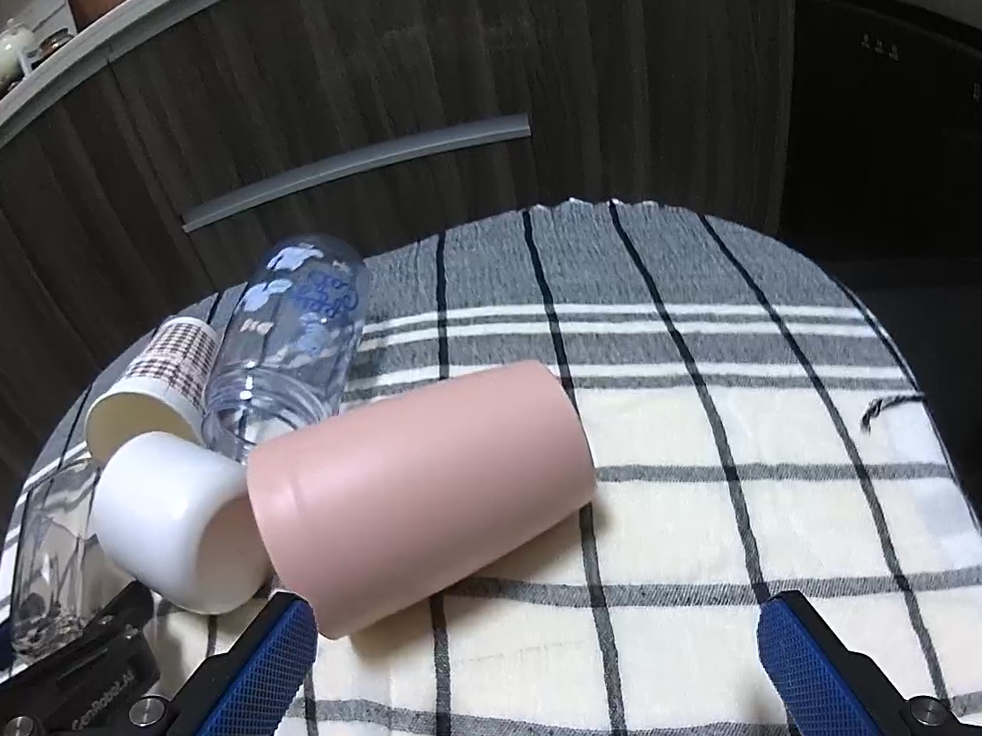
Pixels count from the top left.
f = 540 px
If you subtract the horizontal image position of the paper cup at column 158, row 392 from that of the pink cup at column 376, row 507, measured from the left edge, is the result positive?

yes

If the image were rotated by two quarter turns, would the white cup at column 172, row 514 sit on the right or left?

right

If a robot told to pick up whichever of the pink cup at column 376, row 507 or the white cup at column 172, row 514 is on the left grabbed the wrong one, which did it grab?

the pink cup

